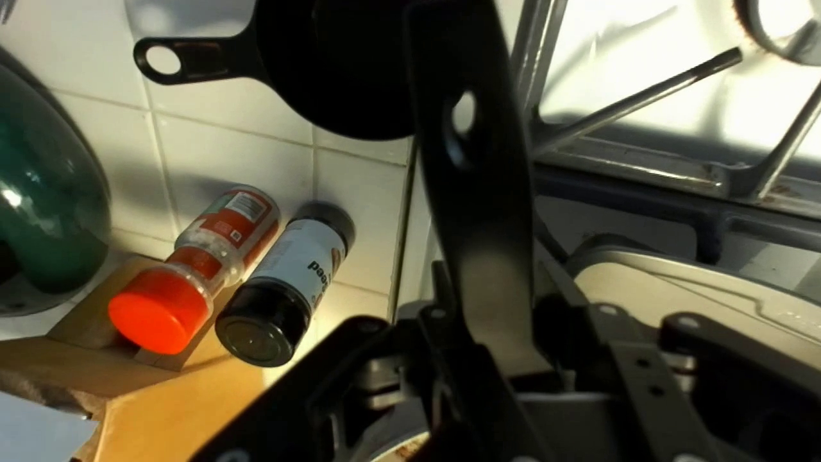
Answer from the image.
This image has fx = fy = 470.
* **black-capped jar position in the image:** (288,282)
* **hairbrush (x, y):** no hairbrush in this image
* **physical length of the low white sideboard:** not found
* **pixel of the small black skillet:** (340,70)
